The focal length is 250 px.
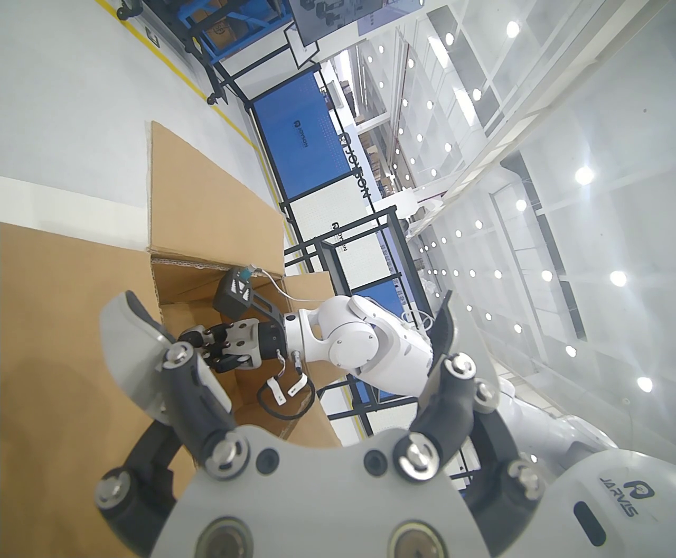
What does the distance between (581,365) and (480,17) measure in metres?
5.596

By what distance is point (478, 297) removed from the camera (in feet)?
18.987

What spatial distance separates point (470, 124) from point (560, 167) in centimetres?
150.4

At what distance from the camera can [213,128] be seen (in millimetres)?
2173

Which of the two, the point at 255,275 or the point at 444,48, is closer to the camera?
the point at 255,275

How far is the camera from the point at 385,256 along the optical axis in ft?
10.029

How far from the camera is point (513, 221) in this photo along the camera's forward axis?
4361 mm

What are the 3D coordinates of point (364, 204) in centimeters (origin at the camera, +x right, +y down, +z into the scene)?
(50.4, -96.1, 306.1)

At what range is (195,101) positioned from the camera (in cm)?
201.7

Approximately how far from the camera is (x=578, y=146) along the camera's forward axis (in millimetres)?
3149

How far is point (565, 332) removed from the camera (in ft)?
13.367

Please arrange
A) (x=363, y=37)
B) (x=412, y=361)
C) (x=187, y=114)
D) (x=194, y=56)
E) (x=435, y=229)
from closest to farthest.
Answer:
(x=412, y=361)
(x=187, y=114)
(x=194, y=56)
(x=363, y=37)
(x=435, y=229)

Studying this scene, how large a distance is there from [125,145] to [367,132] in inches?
212.88

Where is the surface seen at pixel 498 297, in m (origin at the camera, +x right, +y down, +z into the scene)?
(3.760, 0.305, 5.313)

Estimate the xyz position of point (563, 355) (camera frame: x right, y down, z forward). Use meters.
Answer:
(4.315, 1.298, 4.288)

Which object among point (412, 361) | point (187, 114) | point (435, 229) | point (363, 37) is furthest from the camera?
point (435, 229)

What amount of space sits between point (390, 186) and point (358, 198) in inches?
121.76

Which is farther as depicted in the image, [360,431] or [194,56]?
[360,431]

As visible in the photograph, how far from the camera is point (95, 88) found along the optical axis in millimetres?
1093

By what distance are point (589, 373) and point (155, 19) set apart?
23.313 feet

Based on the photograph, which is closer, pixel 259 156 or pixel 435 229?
pixel 259 156

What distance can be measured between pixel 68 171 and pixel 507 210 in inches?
219.67

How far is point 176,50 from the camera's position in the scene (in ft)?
6.484
